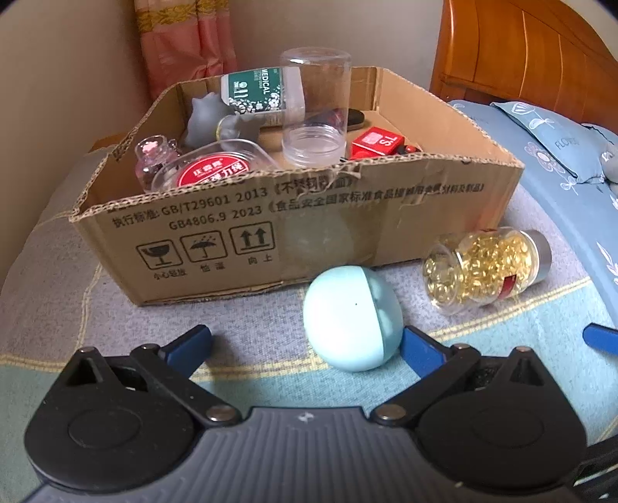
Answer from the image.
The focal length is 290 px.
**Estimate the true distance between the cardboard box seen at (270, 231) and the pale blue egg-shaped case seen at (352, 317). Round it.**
2 inches.

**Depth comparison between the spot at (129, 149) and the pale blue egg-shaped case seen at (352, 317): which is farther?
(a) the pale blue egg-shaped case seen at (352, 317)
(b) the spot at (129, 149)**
b

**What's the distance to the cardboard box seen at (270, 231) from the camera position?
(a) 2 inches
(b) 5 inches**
b

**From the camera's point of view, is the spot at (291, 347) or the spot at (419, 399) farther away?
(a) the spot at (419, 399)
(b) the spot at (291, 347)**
b

